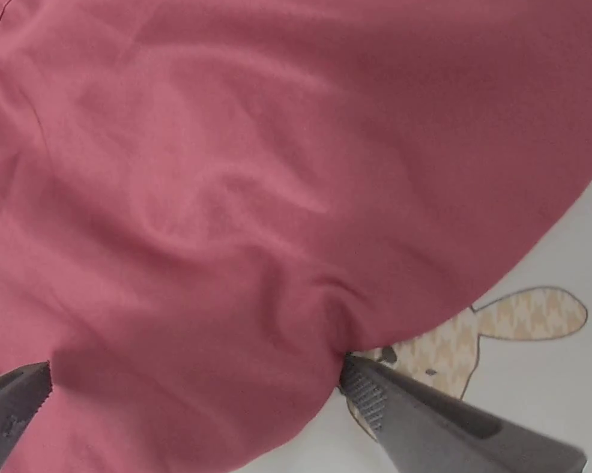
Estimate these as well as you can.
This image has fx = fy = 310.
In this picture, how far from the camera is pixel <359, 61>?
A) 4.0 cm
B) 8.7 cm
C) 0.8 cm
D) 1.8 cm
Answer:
B)
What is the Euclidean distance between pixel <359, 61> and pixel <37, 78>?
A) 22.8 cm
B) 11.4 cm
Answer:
B)
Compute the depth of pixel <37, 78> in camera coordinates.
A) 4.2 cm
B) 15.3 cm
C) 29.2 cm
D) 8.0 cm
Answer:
D)
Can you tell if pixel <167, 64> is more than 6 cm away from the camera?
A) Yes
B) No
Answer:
A)
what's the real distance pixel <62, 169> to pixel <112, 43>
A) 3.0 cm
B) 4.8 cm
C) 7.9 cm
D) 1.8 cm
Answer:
B)
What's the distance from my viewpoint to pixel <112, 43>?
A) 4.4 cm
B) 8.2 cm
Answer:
B)
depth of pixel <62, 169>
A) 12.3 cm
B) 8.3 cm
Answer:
B)
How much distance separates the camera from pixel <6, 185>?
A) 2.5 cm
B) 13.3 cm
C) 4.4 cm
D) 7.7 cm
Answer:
D)
